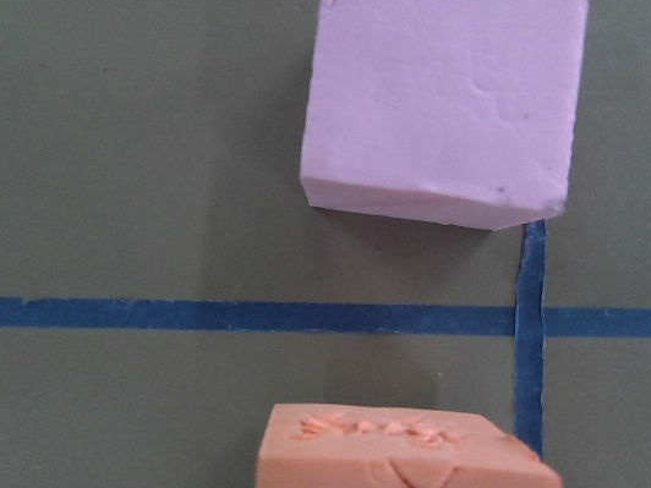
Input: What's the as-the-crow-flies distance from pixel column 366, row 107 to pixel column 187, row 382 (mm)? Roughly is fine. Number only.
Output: 103
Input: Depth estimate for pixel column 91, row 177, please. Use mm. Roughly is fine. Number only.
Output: 181
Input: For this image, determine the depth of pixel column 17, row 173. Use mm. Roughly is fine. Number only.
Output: 182
